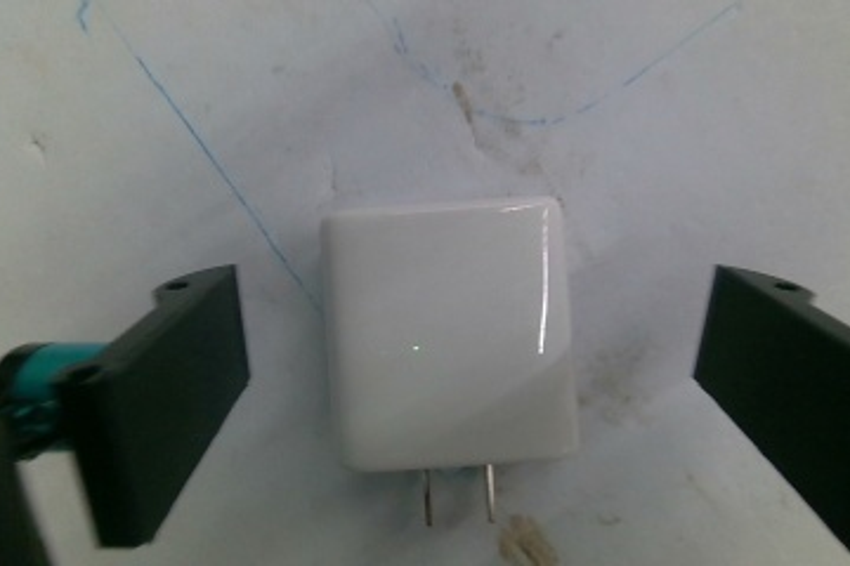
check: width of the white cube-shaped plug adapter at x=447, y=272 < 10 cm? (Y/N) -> Y
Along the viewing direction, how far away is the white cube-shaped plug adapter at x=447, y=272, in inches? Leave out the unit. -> 4
